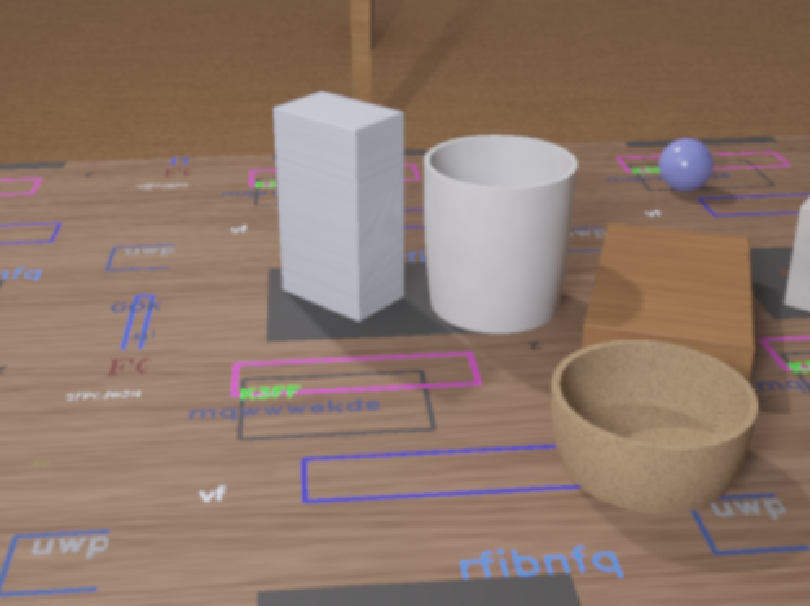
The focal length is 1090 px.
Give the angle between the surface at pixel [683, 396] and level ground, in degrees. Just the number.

80

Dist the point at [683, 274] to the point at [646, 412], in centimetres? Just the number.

12.0

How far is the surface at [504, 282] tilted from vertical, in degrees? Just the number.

4

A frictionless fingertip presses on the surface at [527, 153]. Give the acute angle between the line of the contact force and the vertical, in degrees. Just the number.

90

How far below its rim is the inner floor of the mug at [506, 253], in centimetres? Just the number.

8.7

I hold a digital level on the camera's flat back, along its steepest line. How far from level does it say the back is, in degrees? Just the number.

62

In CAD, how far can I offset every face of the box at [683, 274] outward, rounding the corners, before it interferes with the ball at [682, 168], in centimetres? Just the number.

12.4

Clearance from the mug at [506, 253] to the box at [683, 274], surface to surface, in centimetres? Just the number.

1.8

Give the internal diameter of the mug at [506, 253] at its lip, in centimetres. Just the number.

8.3

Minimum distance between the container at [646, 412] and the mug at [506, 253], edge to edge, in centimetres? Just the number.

8.2

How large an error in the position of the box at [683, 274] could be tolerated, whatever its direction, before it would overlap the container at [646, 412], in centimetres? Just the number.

2.7

